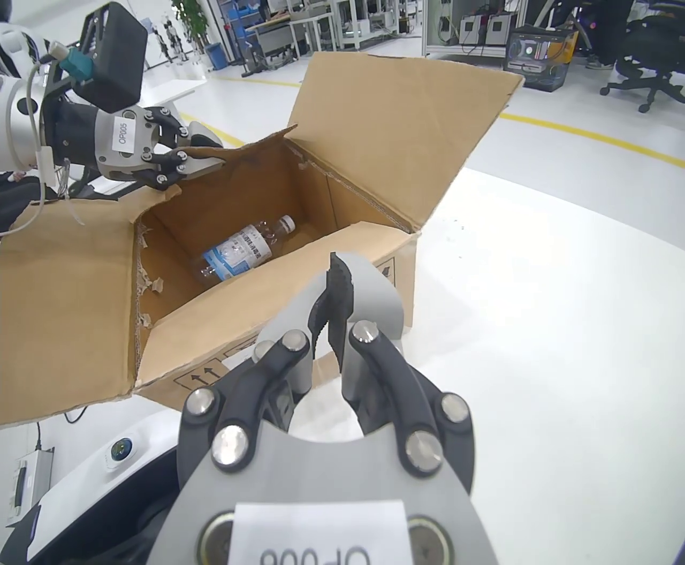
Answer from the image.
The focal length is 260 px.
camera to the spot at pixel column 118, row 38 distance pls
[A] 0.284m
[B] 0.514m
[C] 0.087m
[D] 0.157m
D
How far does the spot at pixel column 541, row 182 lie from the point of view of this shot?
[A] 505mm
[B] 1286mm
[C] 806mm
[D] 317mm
B
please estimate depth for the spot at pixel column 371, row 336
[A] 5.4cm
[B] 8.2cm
B
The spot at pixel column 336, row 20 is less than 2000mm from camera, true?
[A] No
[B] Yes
A
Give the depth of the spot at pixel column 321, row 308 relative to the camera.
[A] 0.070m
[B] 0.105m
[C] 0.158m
B
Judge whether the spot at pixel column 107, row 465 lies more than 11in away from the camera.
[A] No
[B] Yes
B
